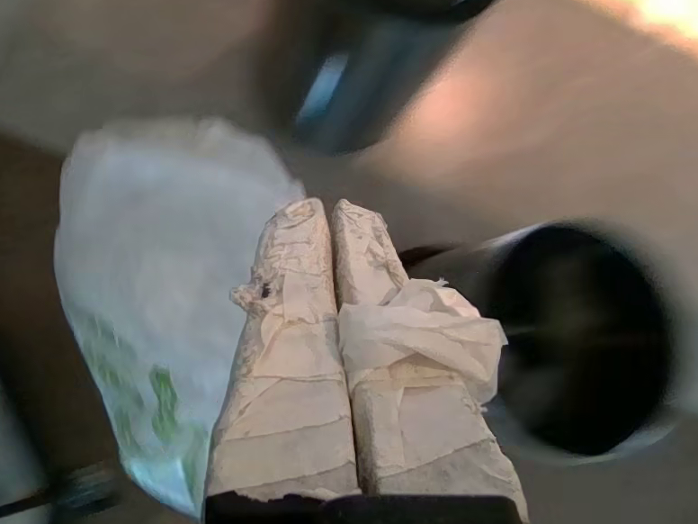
Find the depth of the steel bin at pixel (576, 342). [cm] Answer: 60.7
Tell me how far into the scene pixel (248, 5) sits, measured from the camera. [cm] Answer: 79.8
In this picture, how far from the camera is pixel (472, 92)? [cm] Answer: 86.6
Pixel (507, 83) is less than 54 centimeters from camera, true? Answer yes or no. Answer: No.
